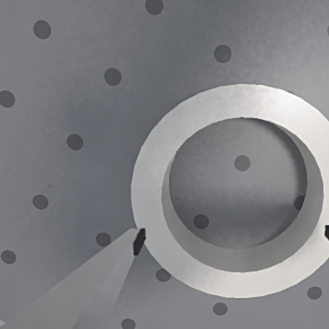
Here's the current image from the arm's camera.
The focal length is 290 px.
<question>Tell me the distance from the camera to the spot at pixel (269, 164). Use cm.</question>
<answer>~15.0 cm</answer>
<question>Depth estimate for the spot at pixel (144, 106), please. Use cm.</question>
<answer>~15.5 cm</answer>
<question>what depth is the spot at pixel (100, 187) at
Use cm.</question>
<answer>~16.8 cm</answer>
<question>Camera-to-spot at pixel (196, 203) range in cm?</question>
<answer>~16.1 cm</answer>
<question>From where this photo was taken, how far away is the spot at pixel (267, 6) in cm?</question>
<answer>~13.6 cm</answer>
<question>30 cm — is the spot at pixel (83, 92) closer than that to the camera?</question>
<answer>yes</answer>
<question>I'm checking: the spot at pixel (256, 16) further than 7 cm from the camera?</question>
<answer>yes</answer>
